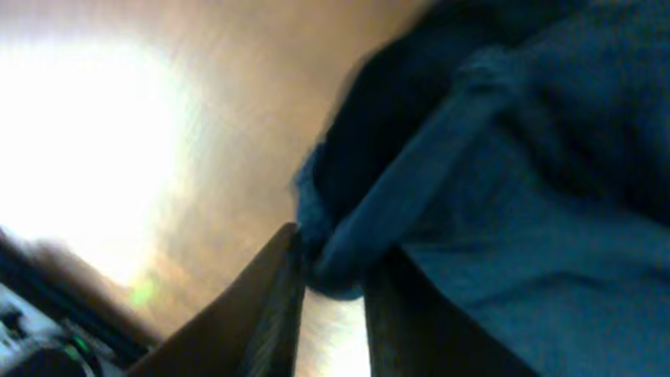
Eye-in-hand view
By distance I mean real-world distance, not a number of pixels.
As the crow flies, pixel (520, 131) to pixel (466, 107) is 3.9 centimetres.
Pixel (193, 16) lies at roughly 20.9 centimetres from the camera.
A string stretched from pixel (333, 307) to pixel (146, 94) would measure 19.8 centimetres.
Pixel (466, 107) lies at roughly 19.8 centimetres from the camera.
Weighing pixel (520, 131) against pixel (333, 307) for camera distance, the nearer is pixel (520, 131).
